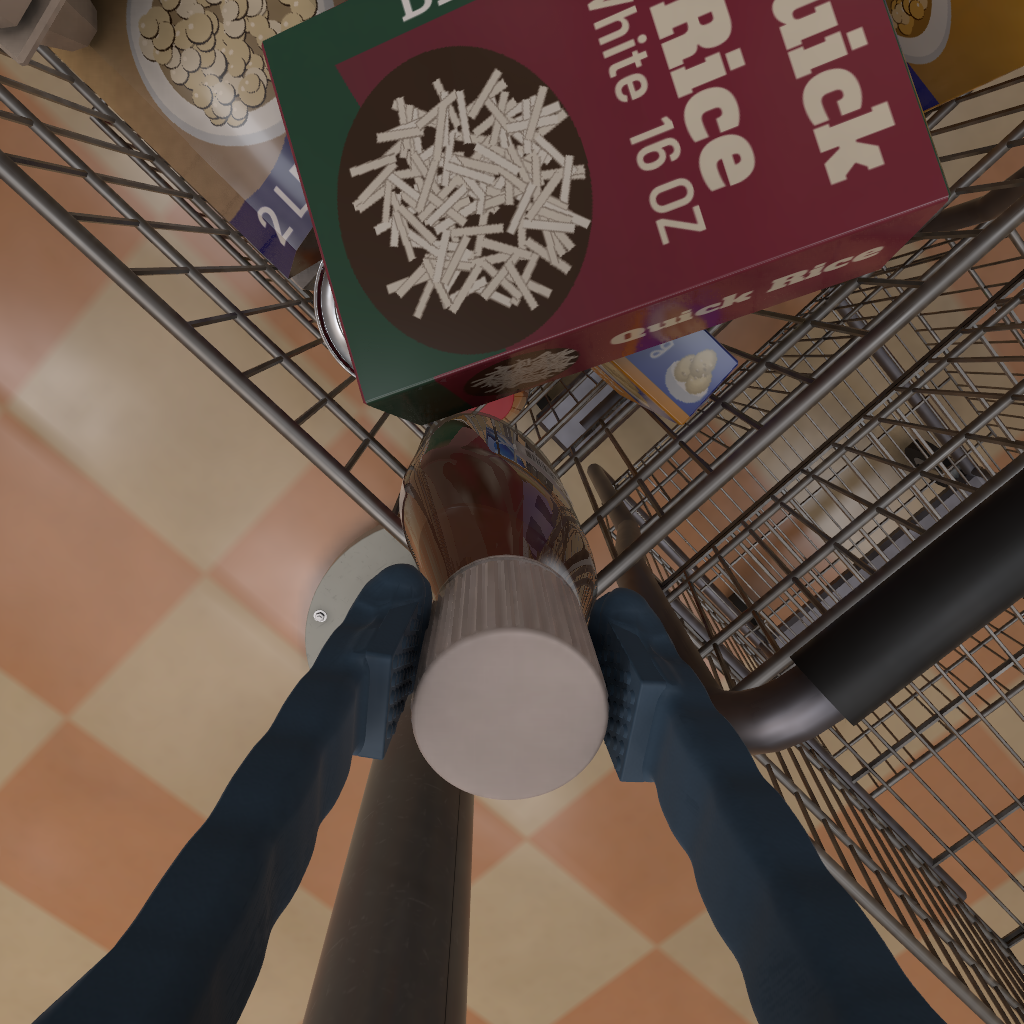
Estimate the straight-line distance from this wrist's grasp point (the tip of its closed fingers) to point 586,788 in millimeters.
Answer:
1444

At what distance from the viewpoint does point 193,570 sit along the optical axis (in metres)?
1.31

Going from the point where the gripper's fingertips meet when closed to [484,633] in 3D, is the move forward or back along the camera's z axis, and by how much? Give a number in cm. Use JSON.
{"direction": "back", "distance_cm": 4.0}

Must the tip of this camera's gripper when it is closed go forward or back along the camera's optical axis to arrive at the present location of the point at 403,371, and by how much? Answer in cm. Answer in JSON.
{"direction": "forward", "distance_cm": 7.3}

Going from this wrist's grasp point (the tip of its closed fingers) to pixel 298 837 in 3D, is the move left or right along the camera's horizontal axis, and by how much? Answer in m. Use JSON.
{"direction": "left", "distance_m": 0.031}

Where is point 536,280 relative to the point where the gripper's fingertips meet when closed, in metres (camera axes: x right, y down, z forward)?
(0.010, -0.115, 0.064)

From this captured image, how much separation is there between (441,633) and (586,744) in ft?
0.13

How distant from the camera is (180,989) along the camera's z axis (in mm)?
69

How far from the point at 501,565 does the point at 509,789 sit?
5.3 centimetres

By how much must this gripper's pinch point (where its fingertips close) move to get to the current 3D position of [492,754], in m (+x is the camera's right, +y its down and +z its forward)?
(-0.003, 0.019, -0.032)

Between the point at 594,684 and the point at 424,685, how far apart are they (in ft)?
0.12

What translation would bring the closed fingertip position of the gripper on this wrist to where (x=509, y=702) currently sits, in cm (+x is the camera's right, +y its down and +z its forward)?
(0.1, 0.7, -3.6)

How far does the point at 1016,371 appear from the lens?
1246 millimetres

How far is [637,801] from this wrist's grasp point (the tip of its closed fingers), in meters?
1.49

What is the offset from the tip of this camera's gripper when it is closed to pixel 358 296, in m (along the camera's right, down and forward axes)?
(-0.057, -0.114, 0.077)

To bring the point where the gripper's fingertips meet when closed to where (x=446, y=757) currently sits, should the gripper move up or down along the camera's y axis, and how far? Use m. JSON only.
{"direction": "down", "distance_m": 0.020}

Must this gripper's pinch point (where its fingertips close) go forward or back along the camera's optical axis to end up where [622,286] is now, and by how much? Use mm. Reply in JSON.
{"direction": "forward", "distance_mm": 58}

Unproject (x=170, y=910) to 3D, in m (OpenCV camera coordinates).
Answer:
(-0.039, 0.046, 0.076)

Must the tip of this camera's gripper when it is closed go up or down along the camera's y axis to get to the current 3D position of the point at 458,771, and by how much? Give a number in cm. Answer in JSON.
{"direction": "down", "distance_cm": 2.3}

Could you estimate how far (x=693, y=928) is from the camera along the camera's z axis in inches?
63.27
